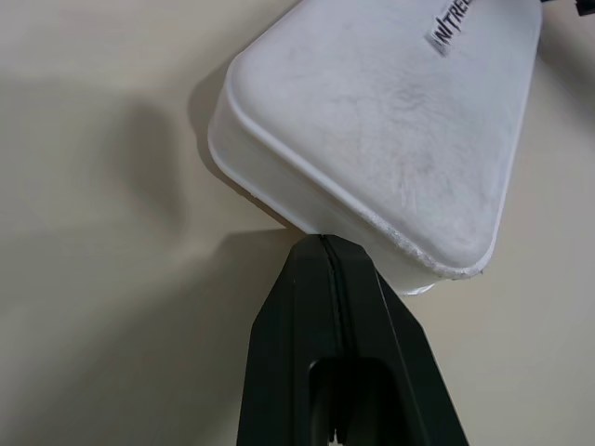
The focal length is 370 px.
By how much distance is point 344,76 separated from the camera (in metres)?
0.10

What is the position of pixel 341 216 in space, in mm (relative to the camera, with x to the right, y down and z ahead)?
(10, -2, 87)

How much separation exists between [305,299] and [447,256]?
4.0 centimetres

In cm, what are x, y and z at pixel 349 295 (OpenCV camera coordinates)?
(0.9, 1.3, 6.5)

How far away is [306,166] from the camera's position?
0.08m

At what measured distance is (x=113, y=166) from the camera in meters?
0.10

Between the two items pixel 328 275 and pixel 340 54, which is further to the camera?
pixel 340 54

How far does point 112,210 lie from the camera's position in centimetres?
9.2

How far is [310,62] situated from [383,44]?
30 millimetres

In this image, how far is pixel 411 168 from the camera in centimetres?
9.2

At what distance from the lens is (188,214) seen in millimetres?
99

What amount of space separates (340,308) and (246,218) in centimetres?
4.9

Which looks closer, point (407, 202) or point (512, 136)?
point (407, 202)

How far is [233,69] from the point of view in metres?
0.09

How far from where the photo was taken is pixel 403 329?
0.06m

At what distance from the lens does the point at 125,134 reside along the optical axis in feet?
0.33

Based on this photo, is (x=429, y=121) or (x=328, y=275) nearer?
(x=328, y=275)

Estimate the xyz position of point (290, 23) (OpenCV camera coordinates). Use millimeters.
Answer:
(-2, -54, 97)

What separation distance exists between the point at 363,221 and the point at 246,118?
0.116 feet
